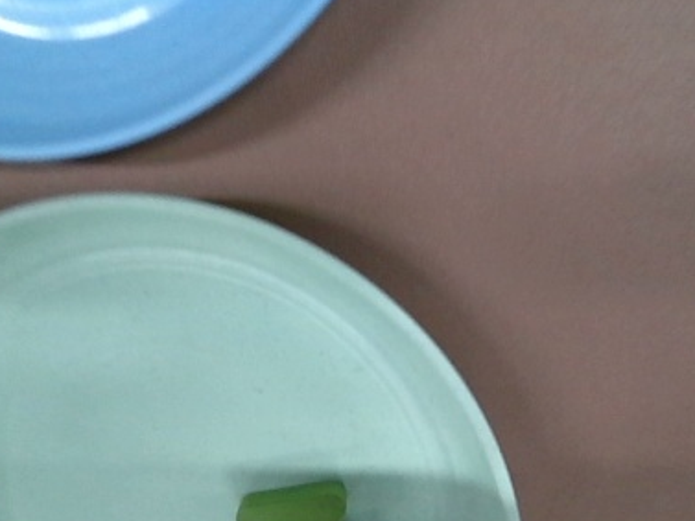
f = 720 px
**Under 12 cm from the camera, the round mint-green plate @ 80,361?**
nope

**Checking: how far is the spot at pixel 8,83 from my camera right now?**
17.9 cm

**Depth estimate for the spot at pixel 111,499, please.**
20.7 cm

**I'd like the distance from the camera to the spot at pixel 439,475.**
18.7 cm

